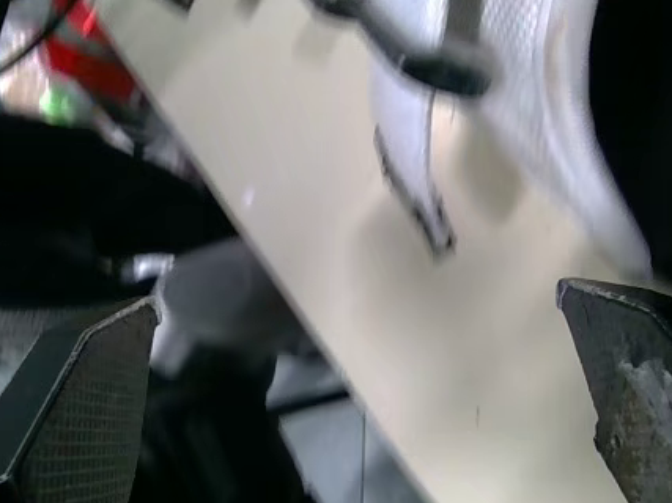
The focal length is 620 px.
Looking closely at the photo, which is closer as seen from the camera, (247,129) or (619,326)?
(619,326)

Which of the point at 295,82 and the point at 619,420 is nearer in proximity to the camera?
the point at 619,420

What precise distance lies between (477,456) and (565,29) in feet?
0.307

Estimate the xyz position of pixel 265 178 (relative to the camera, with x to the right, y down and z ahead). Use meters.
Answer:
(-0.023, -0.023, 0.197)

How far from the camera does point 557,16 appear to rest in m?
0.077

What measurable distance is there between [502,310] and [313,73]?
96 mm

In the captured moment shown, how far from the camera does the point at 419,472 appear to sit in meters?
0.145

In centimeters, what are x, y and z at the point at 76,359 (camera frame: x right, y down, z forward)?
(-3.1, 1.3, 7.2)

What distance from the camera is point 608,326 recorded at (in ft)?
0.288

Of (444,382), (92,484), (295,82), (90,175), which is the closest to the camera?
(92,484)

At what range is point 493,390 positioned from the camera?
0.445 feet

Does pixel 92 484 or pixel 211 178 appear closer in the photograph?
pixel 92 484

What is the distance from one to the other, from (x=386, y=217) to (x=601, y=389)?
0.271 feet

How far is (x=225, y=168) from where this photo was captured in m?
0.210

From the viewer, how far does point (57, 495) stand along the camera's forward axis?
2.51 inches

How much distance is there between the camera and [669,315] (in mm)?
75

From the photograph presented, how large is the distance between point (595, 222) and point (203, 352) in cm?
31.8

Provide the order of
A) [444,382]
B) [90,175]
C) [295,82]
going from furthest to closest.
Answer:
1. [90,175]
2. [295,82]
3. [444,382]

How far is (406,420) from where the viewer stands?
0.490ft

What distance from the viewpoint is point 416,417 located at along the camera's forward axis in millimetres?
148

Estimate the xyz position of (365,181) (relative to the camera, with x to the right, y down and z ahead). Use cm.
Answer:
(0.8, -1.9, 17.0)

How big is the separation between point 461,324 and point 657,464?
2.75 inches

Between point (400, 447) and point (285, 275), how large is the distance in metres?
0.062
